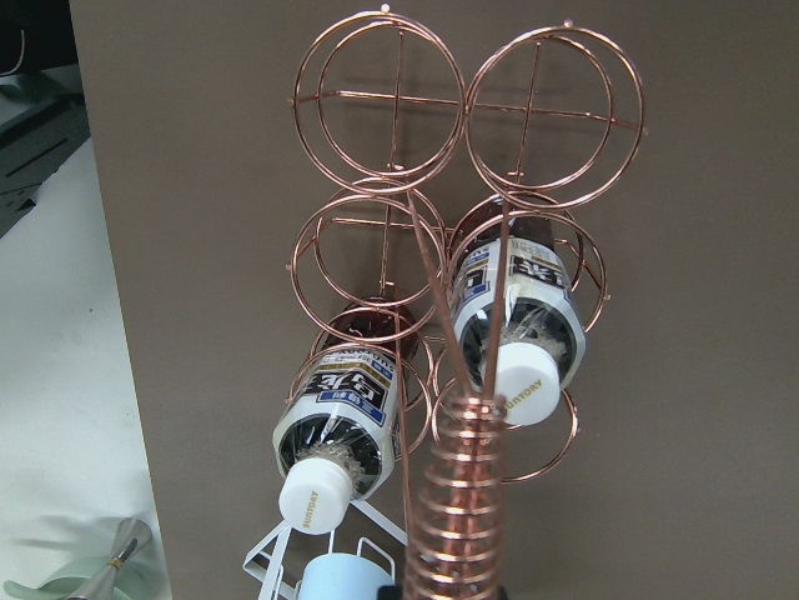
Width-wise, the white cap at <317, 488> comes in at 3 cm.
